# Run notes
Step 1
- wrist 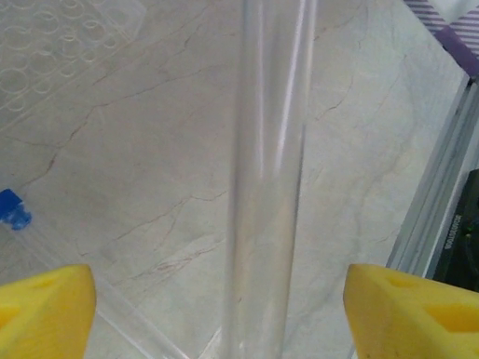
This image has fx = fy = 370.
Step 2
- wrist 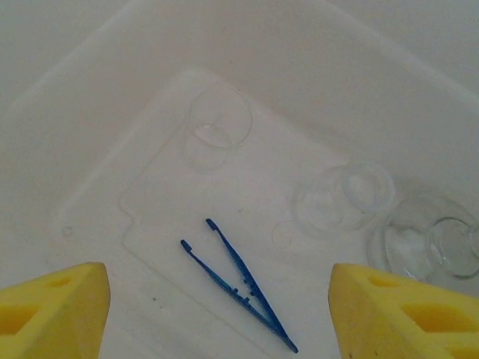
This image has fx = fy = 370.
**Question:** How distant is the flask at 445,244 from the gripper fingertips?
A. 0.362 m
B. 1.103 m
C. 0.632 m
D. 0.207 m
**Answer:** D

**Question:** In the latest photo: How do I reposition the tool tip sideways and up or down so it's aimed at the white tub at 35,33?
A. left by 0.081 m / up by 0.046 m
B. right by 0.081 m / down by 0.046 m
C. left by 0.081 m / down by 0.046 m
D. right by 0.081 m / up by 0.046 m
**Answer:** A

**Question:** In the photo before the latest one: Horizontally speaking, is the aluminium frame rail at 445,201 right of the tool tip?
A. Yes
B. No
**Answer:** A

